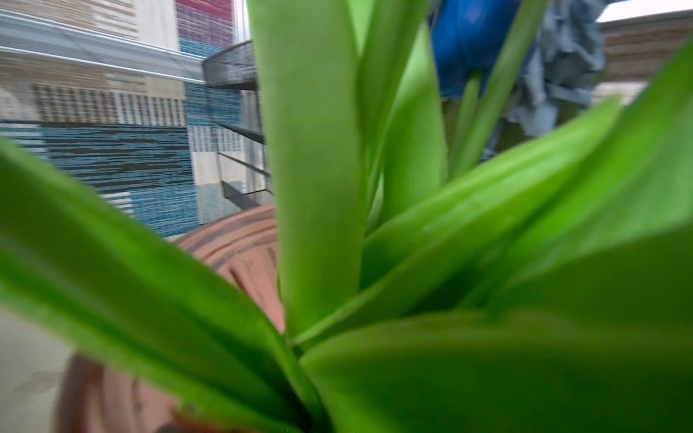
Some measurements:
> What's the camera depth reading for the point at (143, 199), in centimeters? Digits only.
60.7
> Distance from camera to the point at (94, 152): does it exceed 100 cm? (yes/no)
no
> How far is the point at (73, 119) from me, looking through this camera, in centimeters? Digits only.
49.5
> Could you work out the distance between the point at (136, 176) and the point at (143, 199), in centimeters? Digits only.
5.3
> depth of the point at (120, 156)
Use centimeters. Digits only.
55.7
